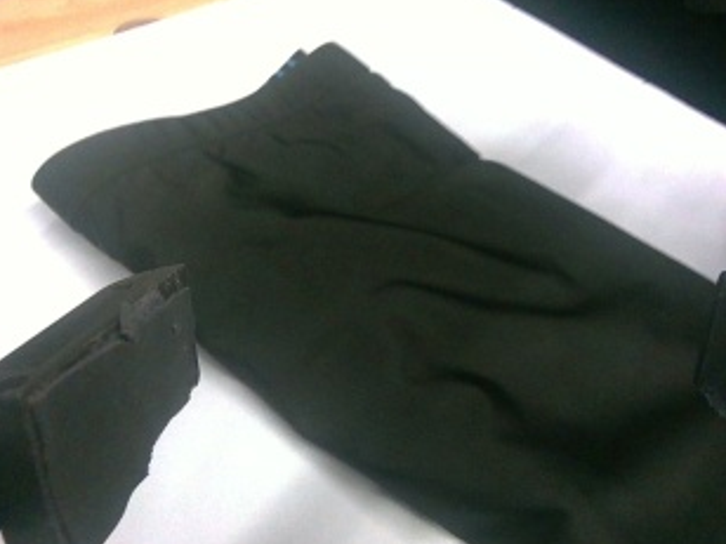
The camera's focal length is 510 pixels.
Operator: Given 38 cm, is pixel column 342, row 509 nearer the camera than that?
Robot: yes
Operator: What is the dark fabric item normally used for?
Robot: It looks like a garment, so it would normally be worn.
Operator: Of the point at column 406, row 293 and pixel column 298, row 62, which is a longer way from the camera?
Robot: Comparing pixel column 298, row 62 and the point at column 406, row 293, the more distant object is pixel column 298, row 62.
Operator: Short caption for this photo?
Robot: Dark folded garment on a white surface
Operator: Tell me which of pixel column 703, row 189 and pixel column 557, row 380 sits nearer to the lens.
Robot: The nearer to the camera, of pixel column 703, row 189 and pixel column 557, row 380, is pixel column 557, row 380.
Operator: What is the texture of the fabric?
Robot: Wrinkled, with soft creases
